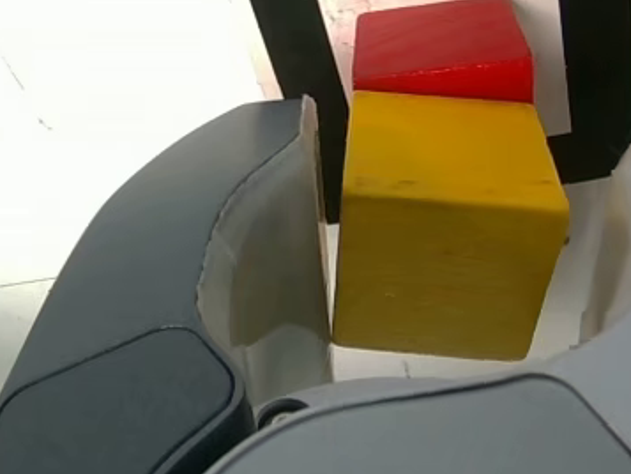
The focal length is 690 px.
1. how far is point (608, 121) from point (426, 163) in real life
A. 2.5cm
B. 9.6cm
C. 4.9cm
B
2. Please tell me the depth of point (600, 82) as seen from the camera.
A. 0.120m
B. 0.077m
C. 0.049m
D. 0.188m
D
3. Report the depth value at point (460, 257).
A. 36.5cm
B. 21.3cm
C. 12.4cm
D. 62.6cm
C
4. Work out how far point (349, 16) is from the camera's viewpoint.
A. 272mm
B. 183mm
B
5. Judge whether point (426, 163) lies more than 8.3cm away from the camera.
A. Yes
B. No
A
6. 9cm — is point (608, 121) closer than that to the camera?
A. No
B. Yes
A
